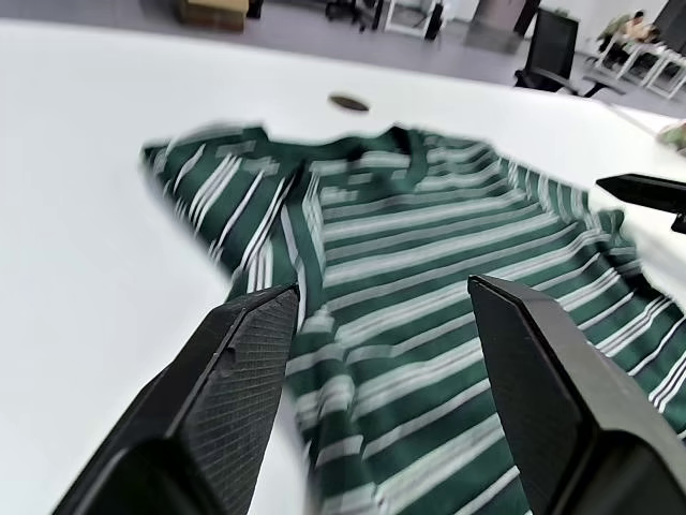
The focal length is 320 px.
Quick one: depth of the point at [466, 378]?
Close to 18.8 cm.
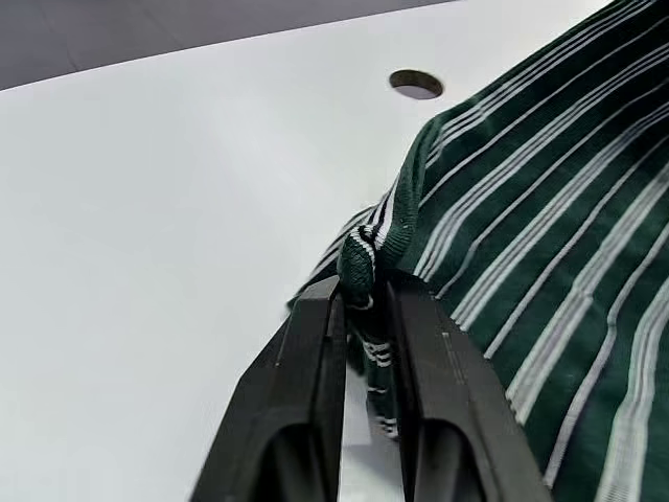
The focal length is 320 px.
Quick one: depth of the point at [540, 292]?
Close to 15.9 cm.
